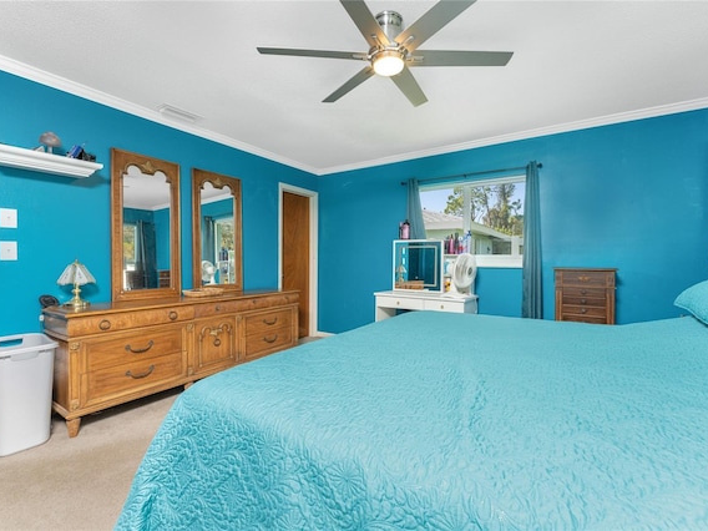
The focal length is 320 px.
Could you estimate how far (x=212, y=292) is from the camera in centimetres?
324

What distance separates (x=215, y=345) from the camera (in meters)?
2.99

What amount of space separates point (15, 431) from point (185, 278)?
161 cm

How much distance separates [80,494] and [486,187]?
414 cm

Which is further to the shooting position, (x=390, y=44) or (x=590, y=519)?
(x=390, y=44)

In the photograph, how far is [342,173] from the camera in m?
4.72

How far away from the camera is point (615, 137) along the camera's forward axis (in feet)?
9.65

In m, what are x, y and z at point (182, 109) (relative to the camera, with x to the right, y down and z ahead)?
(-1.56, -1.43, 2.97)

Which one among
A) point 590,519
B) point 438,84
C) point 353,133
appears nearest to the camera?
point 590,519

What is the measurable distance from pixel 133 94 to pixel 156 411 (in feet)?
8.50

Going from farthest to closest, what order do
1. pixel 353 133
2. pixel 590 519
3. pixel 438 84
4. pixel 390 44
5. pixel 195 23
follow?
pixel 353 133 > pixel 438 84 > pixel 195 23 > pixel 390 44 > pixel 590 519

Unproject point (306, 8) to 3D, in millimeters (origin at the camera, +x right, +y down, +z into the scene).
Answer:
(-259, -1411, 1757)

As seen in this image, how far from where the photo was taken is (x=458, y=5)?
1313 millimetres

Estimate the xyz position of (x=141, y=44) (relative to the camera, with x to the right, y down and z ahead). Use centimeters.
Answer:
(-136, -142, 210)

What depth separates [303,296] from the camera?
4.97 meters

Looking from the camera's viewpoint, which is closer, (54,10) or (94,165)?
(54,10)

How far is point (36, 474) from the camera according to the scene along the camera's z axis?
1.80 meters

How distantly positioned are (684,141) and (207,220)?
457 cm

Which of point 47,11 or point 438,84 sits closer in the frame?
point 47,11

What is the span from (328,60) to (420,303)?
244cm

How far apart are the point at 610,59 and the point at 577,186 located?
128 cm

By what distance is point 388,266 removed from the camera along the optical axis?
170 inches

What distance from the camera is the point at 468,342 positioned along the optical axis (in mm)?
1386
